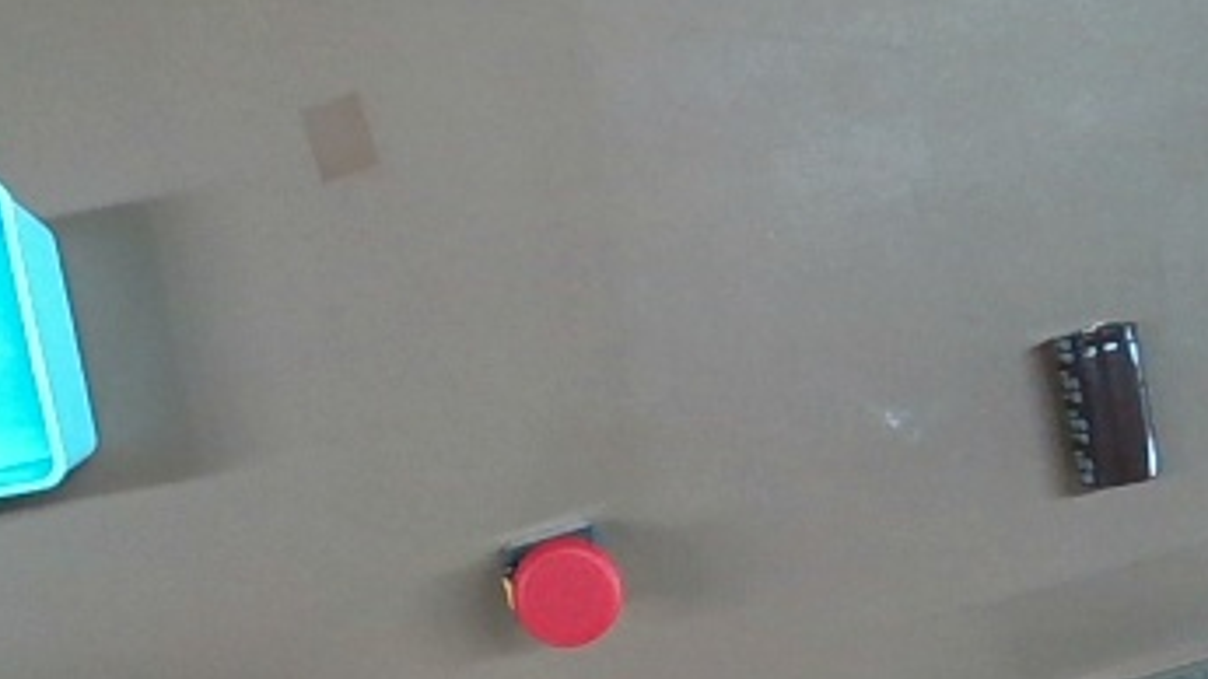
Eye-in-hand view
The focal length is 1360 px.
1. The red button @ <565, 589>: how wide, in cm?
4.1 centimetres
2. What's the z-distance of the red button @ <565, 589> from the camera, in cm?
47.8 centimetres
